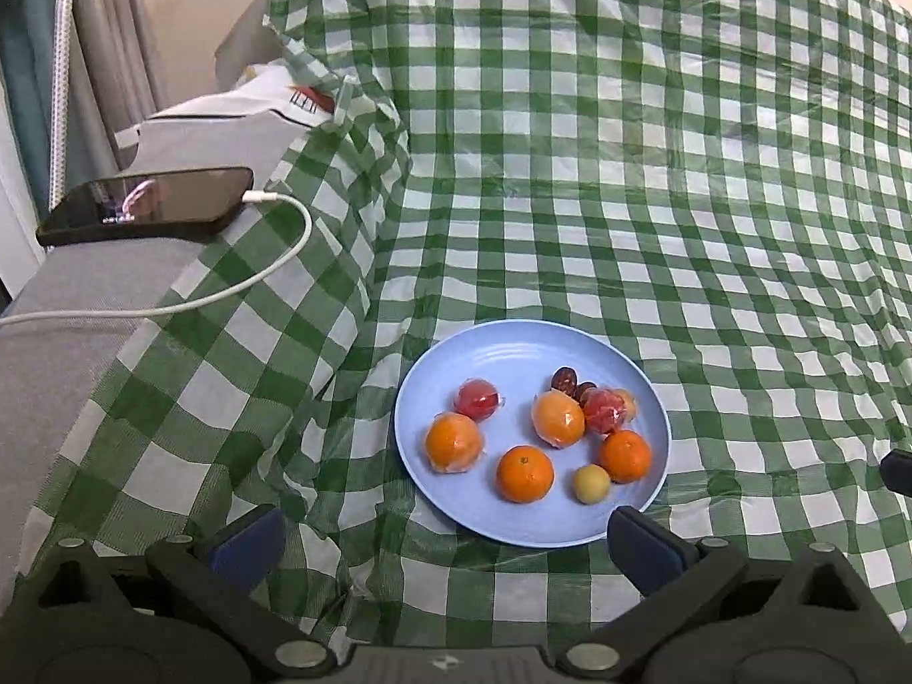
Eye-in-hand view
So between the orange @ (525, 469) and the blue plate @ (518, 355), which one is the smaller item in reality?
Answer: The orange.
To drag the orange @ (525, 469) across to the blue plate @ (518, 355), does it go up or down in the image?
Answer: Up.
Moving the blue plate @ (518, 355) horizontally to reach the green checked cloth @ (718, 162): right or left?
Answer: Right.
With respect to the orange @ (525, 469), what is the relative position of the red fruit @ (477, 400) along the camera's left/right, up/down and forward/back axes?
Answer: Left by 2.9 cm, up by 4.3 cm, forward by 4.1 cm.
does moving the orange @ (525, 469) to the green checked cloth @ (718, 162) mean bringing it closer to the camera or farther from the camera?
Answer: Farther.
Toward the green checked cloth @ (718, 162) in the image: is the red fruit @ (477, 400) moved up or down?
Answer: Up.
